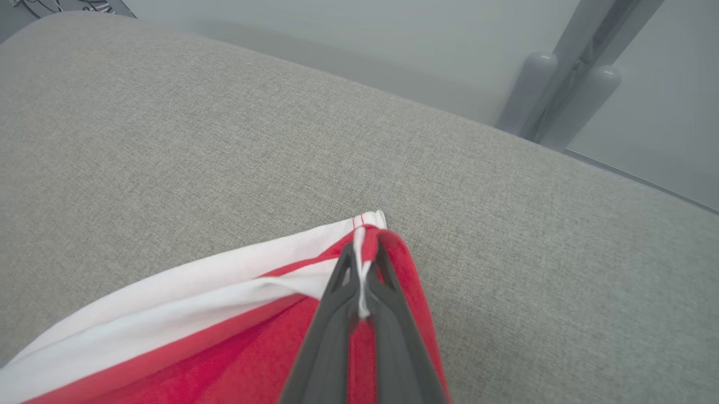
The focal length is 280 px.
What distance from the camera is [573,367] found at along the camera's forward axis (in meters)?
0.129

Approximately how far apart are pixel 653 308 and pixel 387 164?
166 millimetres

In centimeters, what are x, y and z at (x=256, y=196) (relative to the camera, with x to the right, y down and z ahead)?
(-7.0, -1.9, 18.8)

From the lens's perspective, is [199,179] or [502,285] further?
[199,179]

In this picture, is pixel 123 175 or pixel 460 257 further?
pixel 123 175

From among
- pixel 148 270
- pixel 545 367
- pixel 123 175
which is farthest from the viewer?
pixel 123 175

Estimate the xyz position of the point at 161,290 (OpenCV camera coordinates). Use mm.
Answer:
(-112, 38, 155)

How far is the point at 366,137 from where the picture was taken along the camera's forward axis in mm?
201

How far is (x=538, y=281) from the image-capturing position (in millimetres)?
147

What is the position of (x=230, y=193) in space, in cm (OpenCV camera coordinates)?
(-9.0, -2.1, 19.2)

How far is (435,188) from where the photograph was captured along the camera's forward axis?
0.176 m

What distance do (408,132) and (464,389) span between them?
16.2 cm

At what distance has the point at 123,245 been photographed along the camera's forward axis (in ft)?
0.621

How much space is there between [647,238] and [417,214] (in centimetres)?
13.1

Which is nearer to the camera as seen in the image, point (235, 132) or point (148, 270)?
point (148, 270)

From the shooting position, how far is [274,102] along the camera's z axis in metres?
0.227

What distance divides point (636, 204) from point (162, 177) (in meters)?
0.321

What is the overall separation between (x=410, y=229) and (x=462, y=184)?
0.046 meters

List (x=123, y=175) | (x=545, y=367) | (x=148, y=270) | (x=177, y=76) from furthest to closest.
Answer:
(x=177, y=76) → (x=123, y=175) → (x=148, y=270) → (x=545, y=367)

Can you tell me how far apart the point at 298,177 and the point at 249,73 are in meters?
0.134

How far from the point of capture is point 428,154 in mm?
189

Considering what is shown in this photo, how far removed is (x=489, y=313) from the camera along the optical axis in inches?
5.62

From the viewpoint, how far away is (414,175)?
7.17 inches
